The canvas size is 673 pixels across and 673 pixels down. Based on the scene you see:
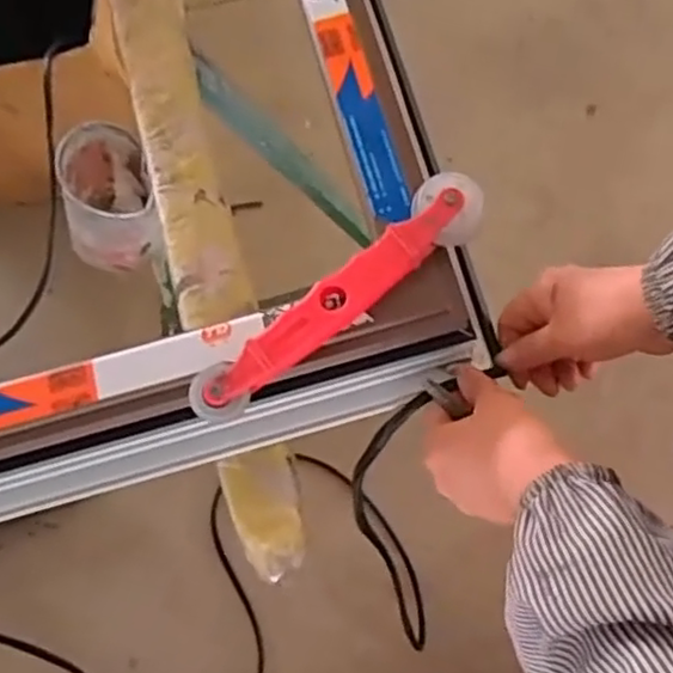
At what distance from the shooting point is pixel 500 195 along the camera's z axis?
59.50 inches

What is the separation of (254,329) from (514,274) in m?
1.195

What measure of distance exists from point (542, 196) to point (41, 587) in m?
1.131

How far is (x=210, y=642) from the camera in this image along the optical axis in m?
1.405

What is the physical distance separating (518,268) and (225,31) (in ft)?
2.521

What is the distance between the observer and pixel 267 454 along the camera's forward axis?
1.663ft

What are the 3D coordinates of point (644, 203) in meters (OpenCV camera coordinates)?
(0.602, -0.259, 1.493)

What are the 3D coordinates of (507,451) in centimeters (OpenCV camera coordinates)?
(9.3, 6.2, 41.7)

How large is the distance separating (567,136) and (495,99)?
15.8 cm

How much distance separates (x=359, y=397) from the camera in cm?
50.7

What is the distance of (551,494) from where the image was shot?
15.38 inches

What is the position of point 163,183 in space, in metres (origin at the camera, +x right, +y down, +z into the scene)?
(-0.125, -0.111, 0.579)

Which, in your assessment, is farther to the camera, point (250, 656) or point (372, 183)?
point (250, 656)

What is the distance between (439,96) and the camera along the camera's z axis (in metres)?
1.521

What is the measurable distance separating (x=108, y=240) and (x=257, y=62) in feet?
2.974

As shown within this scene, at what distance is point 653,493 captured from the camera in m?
1.481

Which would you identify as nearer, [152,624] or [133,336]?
[152,624]

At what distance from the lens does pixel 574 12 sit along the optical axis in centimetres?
158.2

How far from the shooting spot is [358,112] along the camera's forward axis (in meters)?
0.497

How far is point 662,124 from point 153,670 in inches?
54.12

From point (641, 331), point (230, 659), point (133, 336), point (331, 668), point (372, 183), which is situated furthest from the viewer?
point (133, 336)

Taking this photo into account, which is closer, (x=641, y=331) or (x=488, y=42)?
(x=641, y=331)

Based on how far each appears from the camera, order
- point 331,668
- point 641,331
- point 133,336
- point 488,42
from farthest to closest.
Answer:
point 133,336
point 488,42
point 331,668
point 641,331
